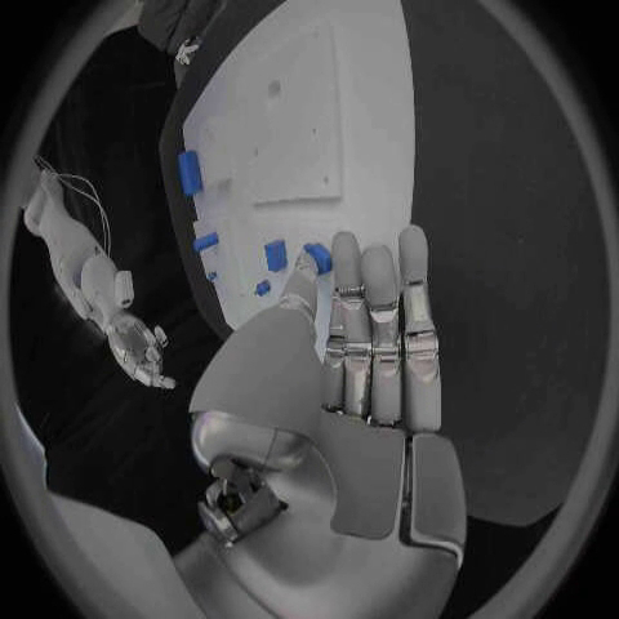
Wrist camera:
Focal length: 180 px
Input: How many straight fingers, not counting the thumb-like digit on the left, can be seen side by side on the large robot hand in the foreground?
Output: There are three straight fingers side by side.
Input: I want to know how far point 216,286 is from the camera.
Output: About 14.5 inches.
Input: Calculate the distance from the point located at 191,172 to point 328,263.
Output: About 10.8 inches.
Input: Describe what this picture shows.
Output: A large grey robotic hand reaches over a white surface with small blue pieces on it, while another robotic arm is visible against a dark background on the left.
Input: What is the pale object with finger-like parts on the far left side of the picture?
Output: A robotic arm and hand
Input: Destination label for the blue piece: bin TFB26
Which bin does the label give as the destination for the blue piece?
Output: Bin TFB26
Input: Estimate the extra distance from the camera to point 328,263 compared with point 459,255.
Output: About 1.8 inches.
